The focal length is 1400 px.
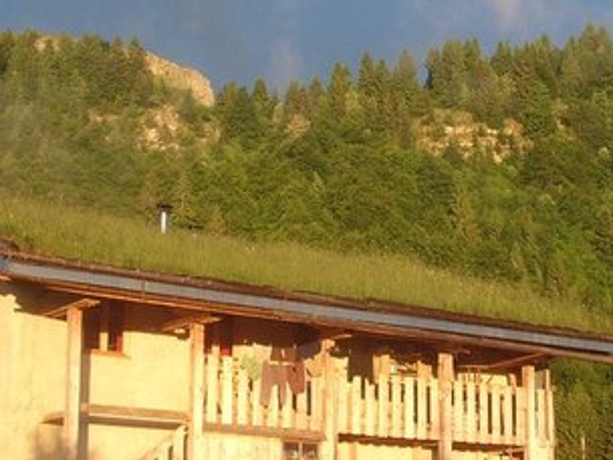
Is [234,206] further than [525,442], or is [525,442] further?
[234,206]

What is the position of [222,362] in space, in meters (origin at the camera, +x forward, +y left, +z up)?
(22.71, 1.34, -2.12)

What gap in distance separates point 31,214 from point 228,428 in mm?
4636

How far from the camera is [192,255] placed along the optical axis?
22598 mm

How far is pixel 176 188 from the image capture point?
74.3 meters

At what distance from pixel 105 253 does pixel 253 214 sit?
5216 centimetres

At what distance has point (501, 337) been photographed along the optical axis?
2399 cm

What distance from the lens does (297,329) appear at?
2376cm

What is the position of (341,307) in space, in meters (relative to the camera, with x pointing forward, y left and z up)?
(22.27, -0.56, -1.23)

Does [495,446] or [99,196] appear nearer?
[495,446]

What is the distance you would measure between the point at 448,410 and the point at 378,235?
48.5 metres

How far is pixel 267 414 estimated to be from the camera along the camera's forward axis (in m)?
22.5

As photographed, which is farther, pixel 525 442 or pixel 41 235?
pixel 525 442

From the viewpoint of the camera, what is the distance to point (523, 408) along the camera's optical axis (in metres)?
25.2

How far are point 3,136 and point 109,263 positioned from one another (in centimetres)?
6054

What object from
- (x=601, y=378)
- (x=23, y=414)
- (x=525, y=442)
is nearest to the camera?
(x=23, y=414)

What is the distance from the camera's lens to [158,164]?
80044 millimetres

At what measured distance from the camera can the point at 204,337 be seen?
73.9 ft

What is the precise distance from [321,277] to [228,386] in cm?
261

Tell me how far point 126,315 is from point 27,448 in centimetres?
264

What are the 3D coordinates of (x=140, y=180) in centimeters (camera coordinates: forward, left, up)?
(7677, 898, 267)

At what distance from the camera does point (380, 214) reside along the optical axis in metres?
77.0

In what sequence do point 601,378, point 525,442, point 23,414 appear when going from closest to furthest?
point 23,414 → point 525,442 → point 601,378
